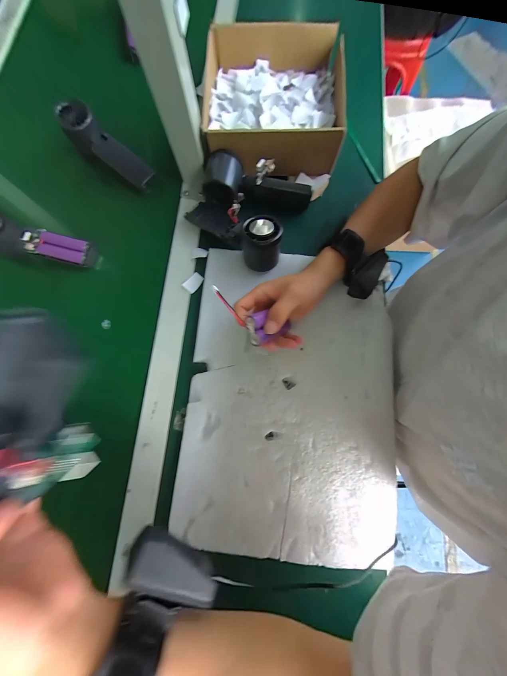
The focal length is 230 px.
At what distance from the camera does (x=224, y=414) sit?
304 mm

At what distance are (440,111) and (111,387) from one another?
60.26 inches

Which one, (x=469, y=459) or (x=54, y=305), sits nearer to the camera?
(x=469, y=459)

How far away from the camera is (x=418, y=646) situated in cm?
14.0

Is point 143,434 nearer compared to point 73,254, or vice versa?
point 143,434

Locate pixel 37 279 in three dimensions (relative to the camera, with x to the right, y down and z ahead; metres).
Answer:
(-0.455, -0.123, 0.475)

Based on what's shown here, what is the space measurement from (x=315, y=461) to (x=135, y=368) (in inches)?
20.19

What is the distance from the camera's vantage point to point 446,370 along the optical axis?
0.20 m

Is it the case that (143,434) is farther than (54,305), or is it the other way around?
(54,305)

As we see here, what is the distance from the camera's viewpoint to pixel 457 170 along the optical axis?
238mm

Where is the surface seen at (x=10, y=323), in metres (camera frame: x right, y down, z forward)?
(-0.506, -0.030, 0.468)

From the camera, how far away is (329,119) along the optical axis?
1.168 feet

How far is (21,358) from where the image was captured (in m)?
0.48

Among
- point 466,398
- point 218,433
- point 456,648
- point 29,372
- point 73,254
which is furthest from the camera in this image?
point 29,372

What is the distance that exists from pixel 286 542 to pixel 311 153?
0.54 m

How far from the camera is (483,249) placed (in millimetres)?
205

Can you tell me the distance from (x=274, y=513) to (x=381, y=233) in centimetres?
38.8

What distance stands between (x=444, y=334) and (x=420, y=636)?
0.23 meters

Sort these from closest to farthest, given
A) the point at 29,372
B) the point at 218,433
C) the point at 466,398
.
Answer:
the point at 466,398 → the point at 218,433 → the point at 29,372

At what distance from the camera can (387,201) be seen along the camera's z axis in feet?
0.98

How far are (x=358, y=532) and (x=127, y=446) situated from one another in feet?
1.72

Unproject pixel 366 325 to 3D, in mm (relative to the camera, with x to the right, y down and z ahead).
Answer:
(162, -18, 322)

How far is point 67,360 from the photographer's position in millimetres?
526
